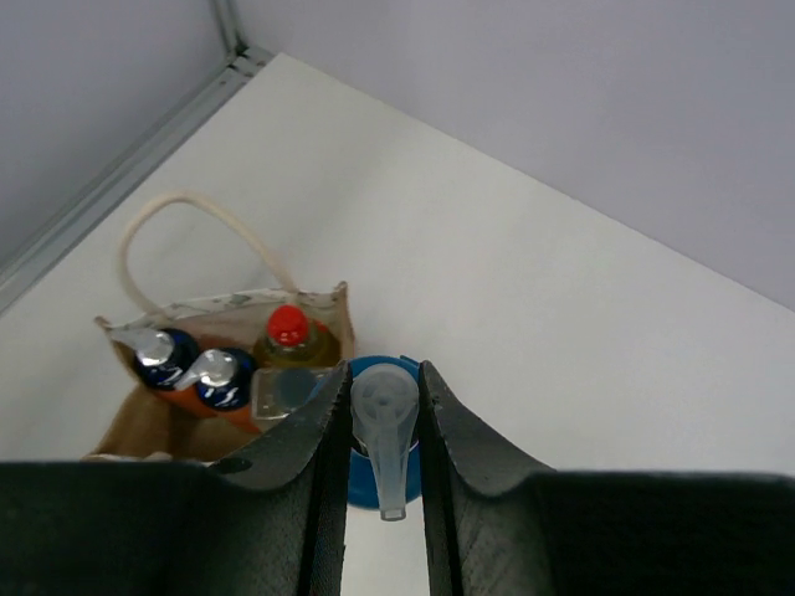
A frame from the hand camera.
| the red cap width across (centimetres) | 3.0 |
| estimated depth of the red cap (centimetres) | 36.2 |
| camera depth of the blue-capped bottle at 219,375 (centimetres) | 38.1 |
